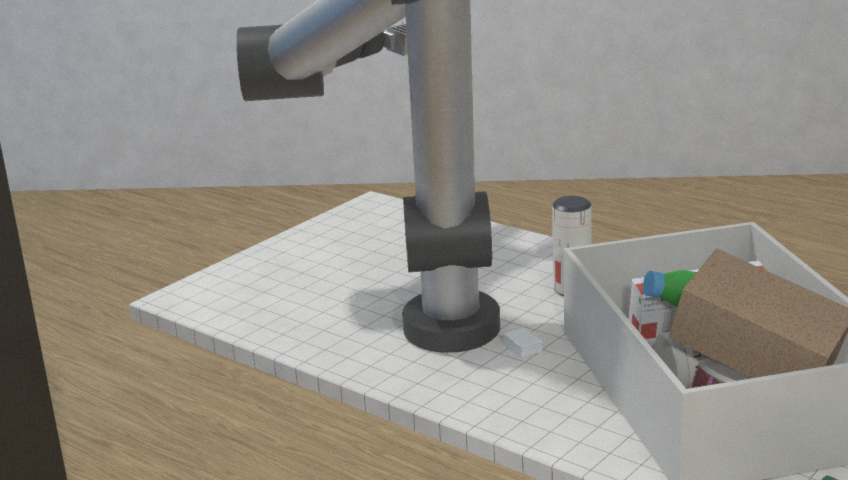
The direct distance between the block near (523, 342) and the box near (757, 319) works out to 0.4 metres.
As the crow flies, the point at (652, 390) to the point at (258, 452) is 1.7 metres.
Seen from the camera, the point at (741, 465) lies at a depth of 1.3 metres.
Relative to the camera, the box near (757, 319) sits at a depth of 1.3 metres.
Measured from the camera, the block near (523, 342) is 1.6 metres away.
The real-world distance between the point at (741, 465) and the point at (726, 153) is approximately 3.1 metres.
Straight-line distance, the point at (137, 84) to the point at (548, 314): 3.0 metres.
